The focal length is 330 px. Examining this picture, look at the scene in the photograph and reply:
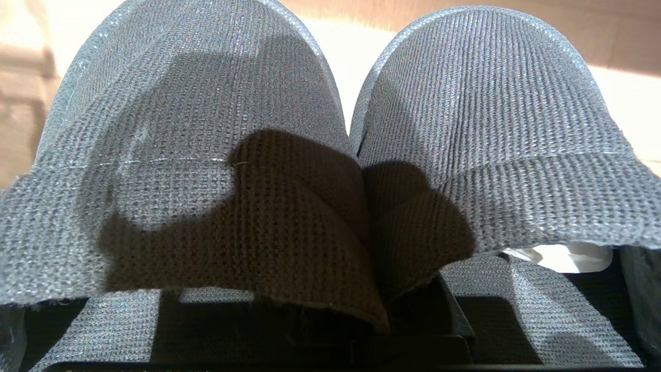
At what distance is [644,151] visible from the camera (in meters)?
0.486

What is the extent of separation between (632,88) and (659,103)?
0.047 meters

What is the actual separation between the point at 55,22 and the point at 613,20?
2.515 ft

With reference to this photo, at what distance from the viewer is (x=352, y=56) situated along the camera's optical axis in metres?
0.461

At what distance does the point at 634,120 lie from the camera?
478mm

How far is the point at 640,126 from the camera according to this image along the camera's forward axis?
0.480 meters

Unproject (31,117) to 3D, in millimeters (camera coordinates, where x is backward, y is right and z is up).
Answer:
(-474, -432, 98)

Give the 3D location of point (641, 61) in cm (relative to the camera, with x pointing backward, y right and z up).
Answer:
(-46.3, 43.9, 17.4)

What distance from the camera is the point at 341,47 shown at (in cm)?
45.8

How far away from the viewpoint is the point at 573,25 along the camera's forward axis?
45.2cm

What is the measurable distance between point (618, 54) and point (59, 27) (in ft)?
2.553

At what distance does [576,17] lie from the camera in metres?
0.451

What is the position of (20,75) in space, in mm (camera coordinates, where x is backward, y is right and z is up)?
(-463, -436, 154)

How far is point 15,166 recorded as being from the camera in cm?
48.7

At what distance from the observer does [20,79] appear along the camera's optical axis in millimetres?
464
